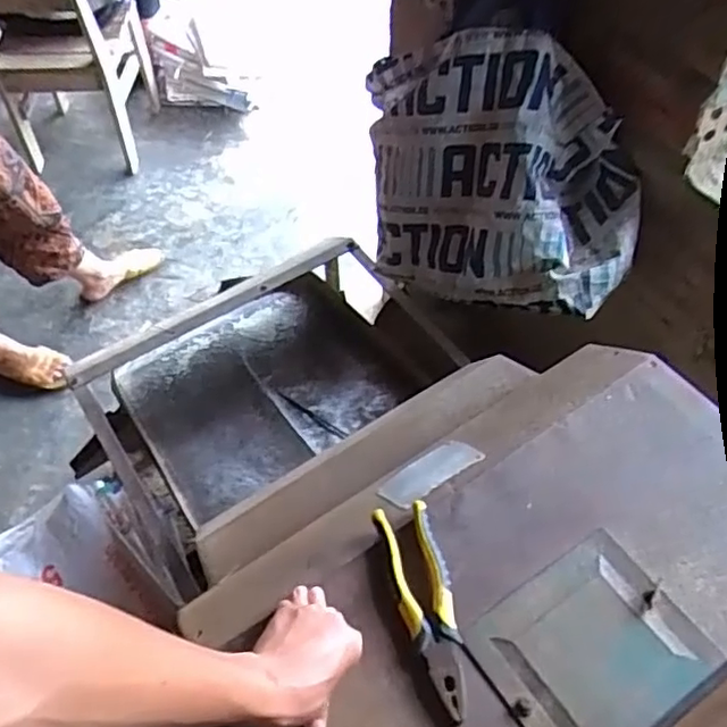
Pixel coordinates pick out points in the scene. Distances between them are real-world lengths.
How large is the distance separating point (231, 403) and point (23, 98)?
136.0cm

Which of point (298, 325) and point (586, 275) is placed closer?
point (586, 275)

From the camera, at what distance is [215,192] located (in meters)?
2.231

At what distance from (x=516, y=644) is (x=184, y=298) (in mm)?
1451

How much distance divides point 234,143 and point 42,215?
0.963 m

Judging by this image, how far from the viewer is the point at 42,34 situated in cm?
203.2

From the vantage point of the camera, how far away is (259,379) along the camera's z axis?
1.327m

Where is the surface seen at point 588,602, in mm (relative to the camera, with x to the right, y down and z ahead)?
(211, 224, 651)

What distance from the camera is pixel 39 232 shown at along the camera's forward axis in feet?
5.140

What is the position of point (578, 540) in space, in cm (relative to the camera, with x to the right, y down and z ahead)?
(21.3, 17.5, 68.6)

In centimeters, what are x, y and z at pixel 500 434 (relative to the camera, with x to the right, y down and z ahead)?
(15.5, 8.0, 78.7)

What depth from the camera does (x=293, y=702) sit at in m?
0.493

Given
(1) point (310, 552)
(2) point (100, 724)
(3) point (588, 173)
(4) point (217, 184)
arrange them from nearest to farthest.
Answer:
1. (2) point (100, 724)
2. (1) point (310, 552)
3. (3) point (588, 173)
4. (4) point (217, 184)

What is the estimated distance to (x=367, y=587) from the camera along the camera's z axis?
658 mm

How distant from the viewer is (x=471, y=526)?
2.288 ft

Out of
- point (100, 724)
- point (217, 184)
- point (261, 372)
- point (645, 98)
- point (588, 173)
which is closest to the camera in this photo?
point (100, 724)

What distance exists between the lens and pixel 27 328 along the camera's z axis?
73.25 inches

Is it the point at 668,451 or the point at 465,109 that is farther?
the point at 465,109

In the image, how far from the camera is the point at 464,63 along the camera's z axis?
0.999m

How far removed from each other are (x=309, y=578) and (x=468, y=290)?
1.967 feet

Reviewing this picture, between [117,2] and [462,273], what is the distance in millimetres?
1531

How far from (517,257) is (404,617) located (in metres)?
0.597

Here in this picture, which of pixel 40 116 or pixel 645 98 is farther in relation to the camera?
pixel 40 116
